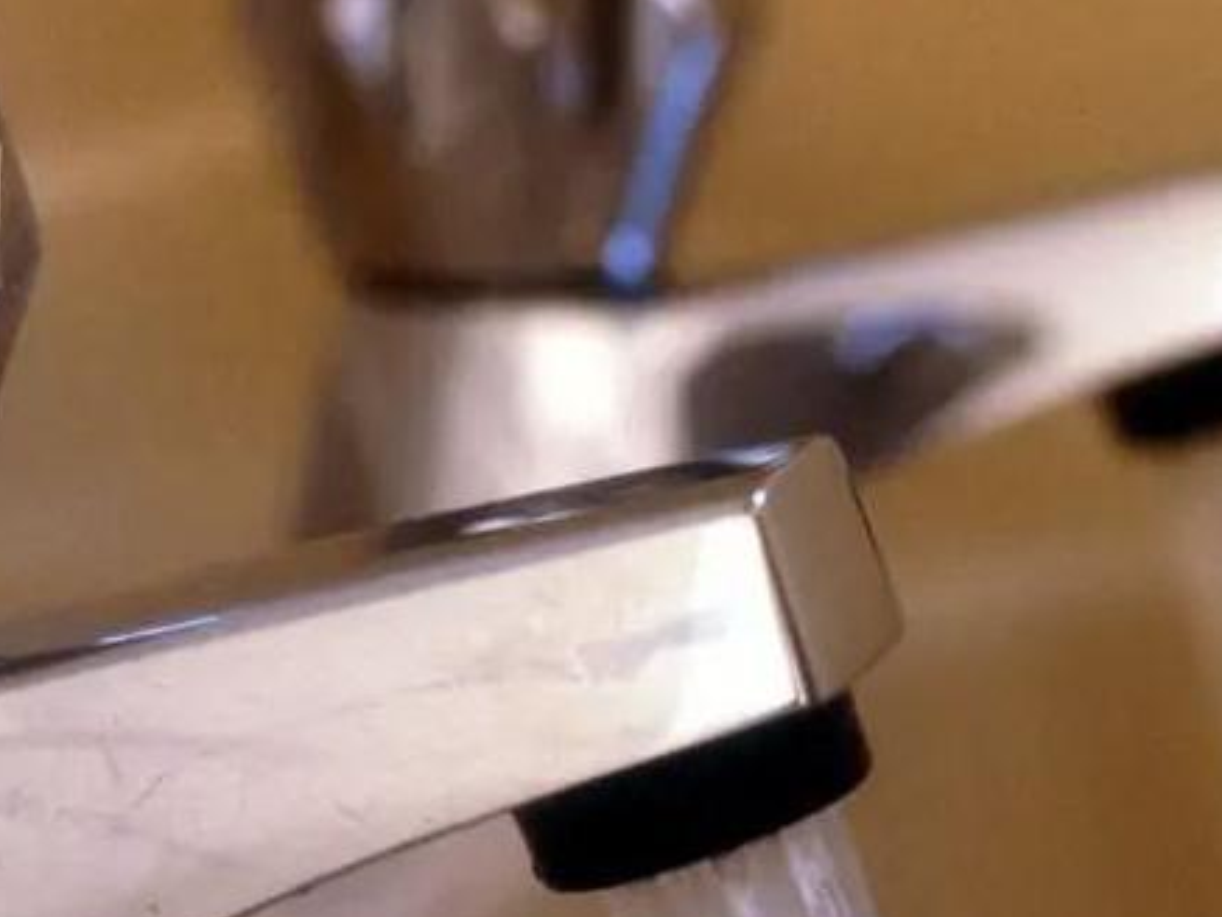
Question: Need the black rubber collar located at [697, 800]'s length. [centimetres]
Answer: 2.5 cm

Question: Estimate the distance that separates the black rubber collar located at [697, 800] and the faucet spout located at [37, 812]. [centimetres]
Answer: 4.6 cm

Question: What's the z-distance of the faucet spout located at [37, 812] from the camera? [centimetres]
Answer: 31.8 cm

